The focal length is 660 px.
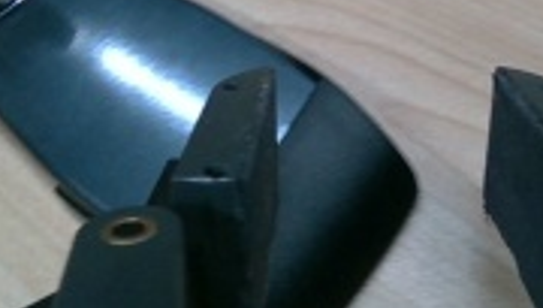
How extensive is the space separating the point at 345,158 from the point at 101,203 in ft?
0.156

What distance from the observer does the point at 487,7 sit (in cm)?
14.3

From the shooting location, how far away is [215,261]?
0.074 meters

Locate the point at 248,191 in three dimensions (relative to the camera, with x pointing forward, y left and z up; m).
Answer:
(0.074, 0.002, -0.004)

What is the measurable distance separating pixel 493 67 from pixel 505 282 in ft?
0.149

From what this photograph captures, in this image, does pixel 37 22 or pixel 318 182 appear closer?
pixel 318 182

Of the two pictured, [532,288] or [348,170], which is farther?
[348,170]

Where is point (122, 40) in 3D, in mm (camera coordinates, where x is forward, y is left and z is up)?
(145, 32, 25)

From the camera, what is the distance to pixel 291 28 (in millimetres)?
152

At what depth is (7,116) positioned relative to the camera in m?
0.145

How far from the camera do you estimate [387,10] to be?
0.487 ft

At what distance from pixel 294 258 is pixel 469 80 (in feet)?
0.175

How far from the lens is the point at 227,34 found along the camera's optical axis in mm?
139

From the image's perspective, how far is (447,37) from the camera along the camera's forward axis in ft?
0.465

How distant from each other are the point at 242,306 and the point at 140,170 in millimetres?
60

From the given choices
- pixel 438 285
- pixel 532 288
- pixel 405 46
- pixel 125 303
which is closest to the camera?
pixel 125 303

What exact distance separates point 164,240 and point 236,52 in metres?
0.075

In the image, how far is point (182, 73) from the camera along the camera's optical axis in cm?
13.8

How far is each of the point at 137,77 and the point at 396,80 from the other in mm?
55

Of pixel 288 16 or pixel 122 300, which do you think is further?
pixel 288 16

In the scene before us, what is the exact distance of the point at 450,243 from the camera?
0.124 metres

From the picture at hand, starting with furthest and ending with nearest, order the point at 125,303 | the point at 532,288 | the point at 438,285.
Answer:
the point at 438,285 → the point at 532,288 → the point at 125,303

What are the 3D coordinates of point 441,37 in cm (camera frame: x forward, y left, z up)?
(14.2, -3.8, 2.6)
